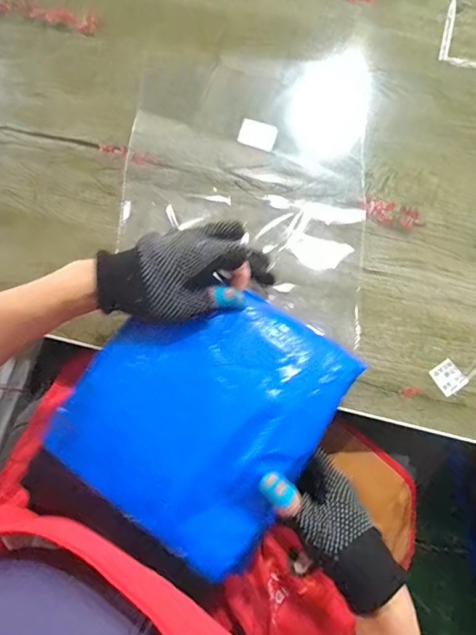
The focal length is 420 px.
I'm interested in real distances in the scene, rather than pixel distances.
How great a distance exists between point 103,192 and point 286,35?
29.2 centimetres

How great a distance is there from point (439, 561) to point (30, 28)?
0.992 m

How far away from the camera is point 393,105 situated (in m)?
0.480

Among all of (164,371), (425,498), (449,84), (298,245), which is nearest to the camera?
(164,371)

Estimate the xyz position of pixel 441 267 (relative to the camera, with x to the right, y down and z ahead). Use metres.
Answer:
(0.215, -0.053, 0.444)

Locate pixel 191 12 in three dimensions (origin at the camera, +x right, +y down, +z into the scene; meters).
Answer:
(-0.057, -0.376, 0.516)

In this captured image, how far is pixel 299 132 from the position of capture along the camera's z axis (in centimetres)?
47.6

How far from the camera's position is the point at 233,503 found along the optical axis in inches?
12.60

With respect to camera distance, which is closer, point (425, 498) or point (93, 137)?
point (93, 137)

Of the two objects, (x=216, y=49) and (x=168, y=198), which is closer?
(x=168, y=198)

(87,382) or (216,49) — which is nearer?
(87,382)

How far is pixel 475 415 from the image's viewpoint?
1.358 feet

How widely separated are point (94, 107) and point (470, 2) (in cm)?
46.9

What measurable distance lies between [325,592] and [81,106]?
595 millimetres

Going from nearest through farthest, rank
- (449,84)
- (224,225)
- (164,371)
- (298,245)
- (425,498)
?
(164,371) < (224,225) < (298,245) < (449,84) < (425,498)

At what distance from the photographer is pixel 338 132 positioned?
0.474 metres

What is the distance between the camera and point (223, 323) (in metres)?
0.360

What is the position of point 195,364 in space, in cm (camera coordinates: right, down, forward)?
(-3.5, 3.9, 34.7)

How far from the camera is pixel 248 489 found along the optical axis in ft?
1.055

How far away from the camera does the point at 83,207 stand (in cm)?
45.7

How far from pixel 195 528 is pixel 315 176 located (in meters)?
0.369

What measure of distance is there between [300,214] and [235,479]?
11.09 inches

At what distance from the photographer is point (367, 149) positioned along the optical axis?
0.470 metres
